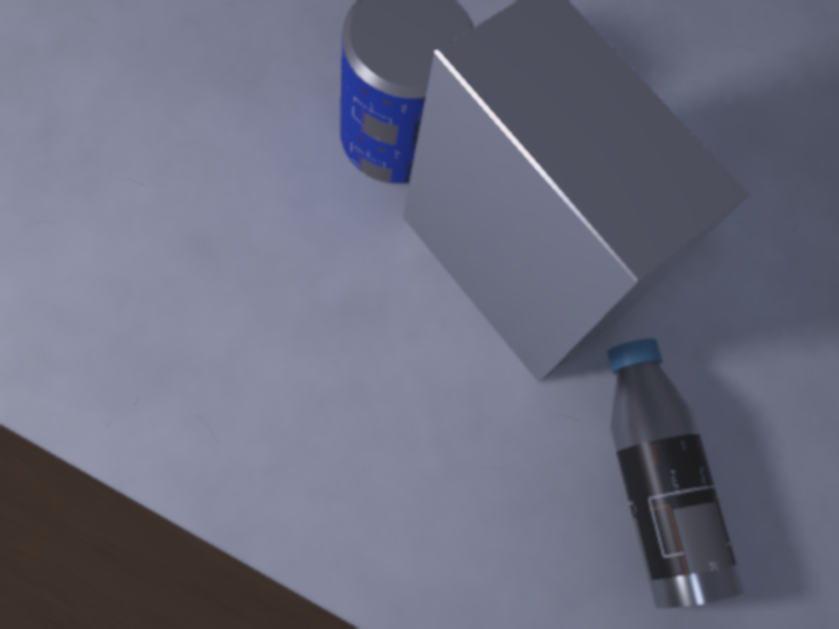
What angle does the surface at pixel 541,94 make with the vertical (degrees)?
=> 90
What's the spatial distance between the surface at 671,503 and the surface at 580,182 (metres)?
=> 0.197
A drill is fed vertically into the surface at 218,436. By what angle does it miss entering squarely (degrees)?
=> 0
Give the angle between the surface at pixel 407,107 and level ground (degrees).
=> 90
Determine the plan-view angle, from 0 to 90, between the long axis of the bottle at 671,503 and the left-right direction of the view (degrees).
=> 79
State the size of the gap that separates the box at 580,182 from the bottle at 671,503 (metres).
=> 0.011
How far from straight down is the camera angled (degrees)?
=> 19
